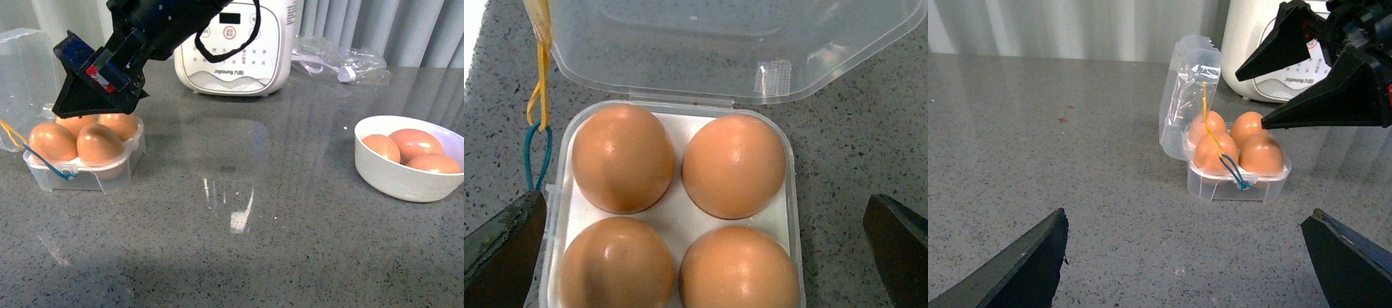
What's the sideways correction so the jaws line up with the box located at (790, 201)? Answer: right: 44 millimeters
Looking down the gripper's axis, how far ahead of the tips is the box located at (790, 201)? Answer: roughly 47 millimeters
